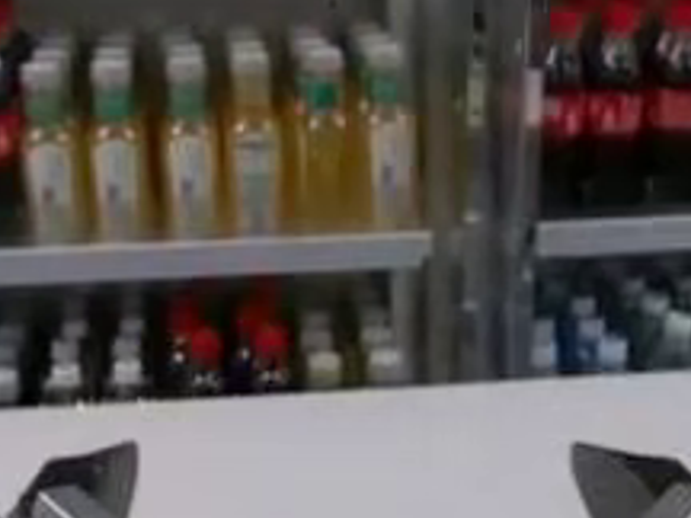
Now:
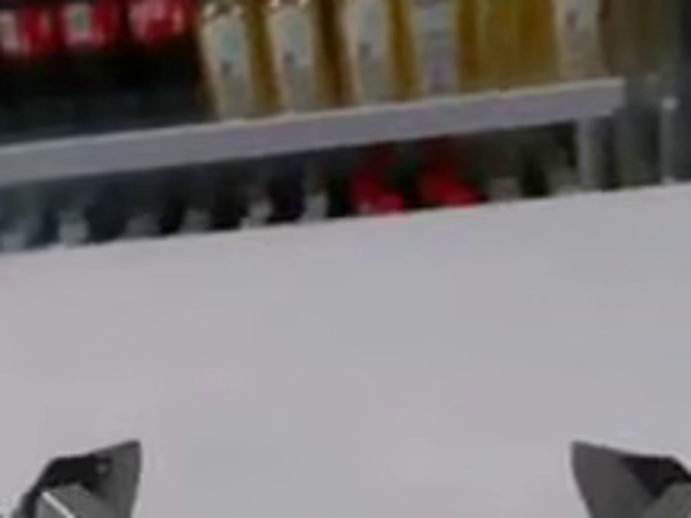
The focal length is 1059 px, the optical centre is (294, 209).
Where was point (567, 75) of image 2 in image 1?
[381, 225]
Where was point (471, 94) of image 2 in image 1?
[289, 236]
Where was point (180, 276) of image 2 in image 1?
out of view
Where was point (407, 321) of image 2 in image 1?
out of view
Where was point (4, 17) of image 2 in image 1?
out of view
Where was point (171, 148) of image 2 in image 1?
out of view
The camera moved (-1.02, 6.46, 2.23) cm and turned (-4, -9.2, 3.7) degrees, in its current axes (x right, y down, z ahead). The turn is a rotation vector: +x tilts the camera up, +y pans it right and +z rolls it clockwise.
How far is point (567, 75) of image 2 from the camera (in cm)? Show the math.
Match in image 1: (381, 225)
Lens distortion: small
Without the rotation = (381, 225) rotated by (4, 9.2, -3.7) degrees = (555, 139)
Shift in y = 139 − 75 = 64 px
Pixels from centre = 139 − 209 = -70 px
Depth = (focal length × move down − pixels from centre × move ahead) / shift = (1059 × 6.46 − (-70) × 2.23) / 64 = (6841.14 − (-156.1)) / 64 = 6997.24 / 64 = 109.3 cm
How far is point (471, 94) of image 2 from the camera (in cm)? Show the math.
Match in image 1: (289, 236)
Lens distortion: small
Without the rotation = (289, 236) rotated by (4, 9.2, -3.7) degrees = (460, 157)
Shift in y = 157 − 94 = 63 px
Pixels from centre = 157 − 209 = -52 px
Depth = (focal length × move down − pixels from centre × move ahead) / shift = (1059 × 6.46 − (-52) × 2.23) / 63 = (6841.14 − (-115.96)) / 63 = 6957.1 / 63 = 110.4 cm
